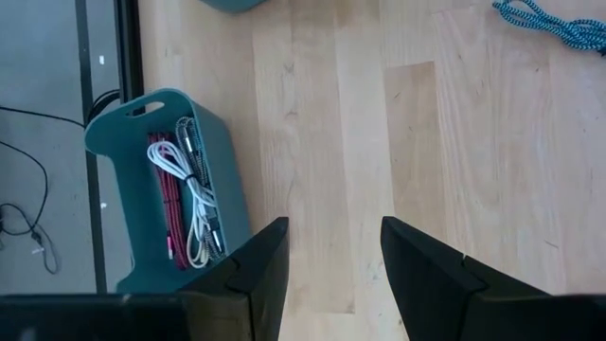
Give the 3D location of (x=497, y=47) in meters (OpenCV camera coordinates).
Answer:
(0.176, -0.116, 0.278)

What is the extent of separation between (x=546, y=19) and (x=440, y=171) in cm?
15.5

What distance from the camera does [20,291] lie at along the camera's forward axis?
1706 millimetres

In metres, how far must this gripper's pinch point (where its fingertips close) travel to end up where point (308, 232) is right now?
0.23

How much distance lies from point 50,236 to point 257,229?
72.80 inches

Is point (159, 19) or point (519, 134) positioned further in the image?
point (159, 19)

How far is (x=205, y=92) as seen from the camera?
0.37 m

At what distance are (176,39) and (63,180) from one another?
165.2 centimetres

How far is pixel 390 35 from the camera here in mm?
306

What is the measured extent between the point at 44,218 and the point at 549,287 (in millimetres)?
2132

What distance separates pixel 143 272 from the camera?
34.1cm

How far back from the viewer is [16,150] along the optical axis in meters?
1.68

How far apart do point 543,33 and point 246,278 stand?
13.19 inches

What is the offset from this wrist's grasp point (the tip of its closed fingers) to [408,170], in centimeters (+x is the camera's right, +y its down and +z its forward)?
(9.2, -2.3, 19.4)

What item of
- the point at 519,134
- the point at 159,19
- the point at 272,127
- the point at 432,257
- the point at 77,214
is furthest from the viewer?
the point at 77,214

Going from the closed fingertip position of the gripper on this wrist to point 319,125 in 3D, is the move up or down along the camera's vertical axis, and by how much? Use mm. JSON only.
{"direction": "up", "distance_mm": 71}

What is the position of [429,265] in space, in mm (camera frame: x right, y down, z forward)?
(29, 22, 72)

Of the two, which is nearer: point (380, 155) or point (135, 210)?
point (380, 155)

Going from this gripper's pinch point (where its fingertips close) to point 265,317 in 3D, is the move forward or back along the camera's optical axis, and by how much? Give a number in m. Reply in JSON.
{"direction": "back", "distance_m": 0.039}

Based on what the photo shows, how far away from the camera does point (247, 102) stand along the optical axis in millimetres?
353

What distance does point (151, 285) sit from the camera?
1.068ft

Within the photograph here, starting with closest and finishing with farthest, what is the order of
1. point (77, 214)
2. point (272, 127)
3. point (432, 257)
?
point (432, 257) → point (272, 127) → point (77, 214)

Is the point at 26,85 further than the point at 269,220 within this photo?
Yes

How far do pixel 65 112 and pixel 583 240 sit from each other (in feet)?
6.61

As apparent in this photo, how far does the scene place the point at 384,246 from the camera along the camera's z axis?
4.00 inches

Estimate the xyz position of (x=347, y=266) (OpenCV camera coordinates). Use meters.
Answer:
(0.044, 0.098, 0.324)

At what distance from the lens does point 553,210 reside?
0.881 feet
